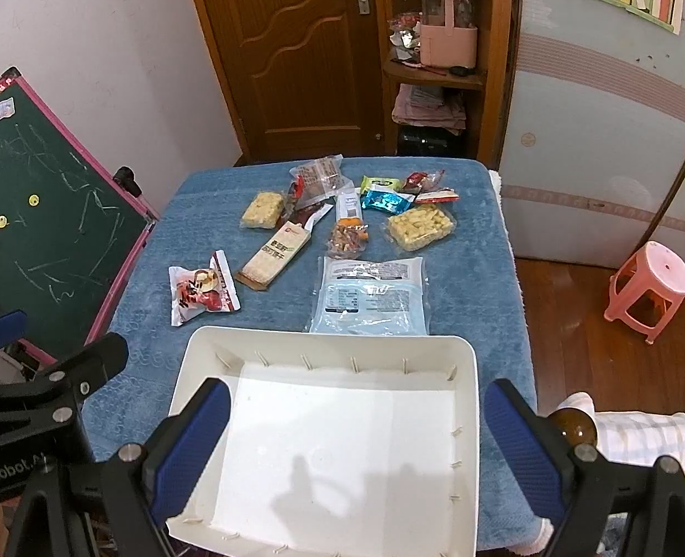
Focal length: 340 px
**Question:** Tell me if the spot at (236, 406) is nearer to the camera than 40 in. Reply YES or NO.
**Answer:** YES

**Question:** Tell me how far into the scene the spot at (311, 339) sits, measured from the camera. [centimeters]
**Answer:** I'd estimate 35.6 cm.

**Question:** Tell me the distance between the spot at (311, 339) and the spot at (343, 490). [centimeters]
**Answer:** 17.4 cm or so.

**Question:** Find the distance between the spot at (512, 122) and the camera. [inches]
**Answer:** The spot at (512, 122) sits about 32.2 in away.

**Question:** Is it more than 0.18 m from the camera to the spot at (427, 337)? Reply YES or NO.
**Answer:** YES

